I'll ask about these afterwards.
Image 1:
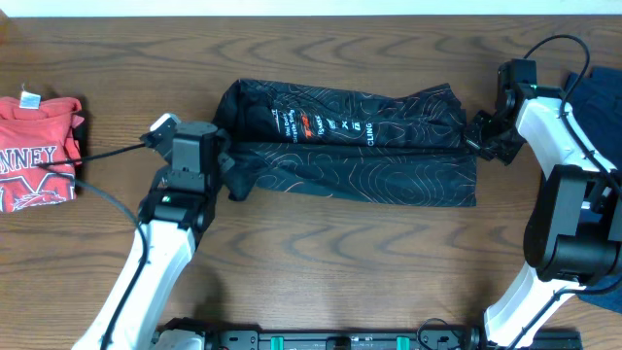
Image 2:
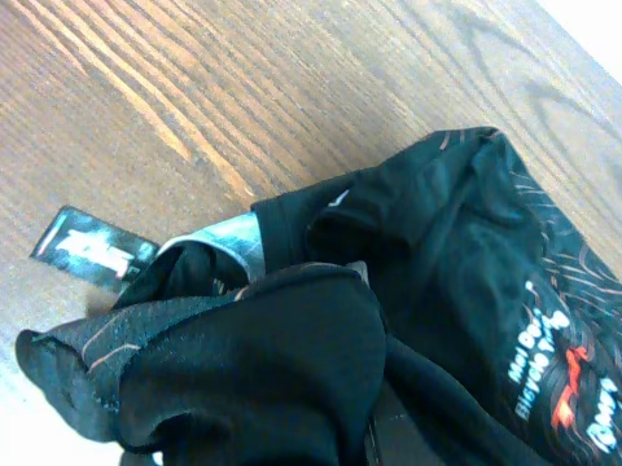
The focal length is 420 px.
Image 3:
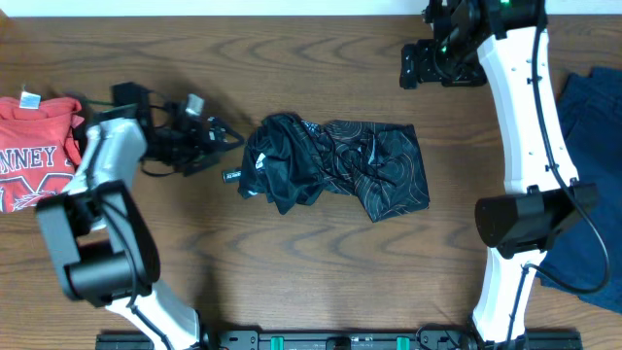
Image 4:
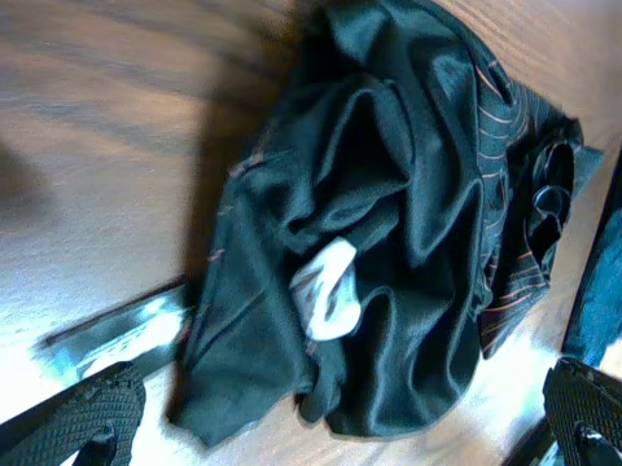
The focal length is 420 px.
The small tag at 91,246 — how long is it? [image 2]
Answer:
I'd put the small tag at 91,246 at 4.9 cm.
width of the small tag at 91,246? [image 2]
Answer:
Approximately 3.0 cm.
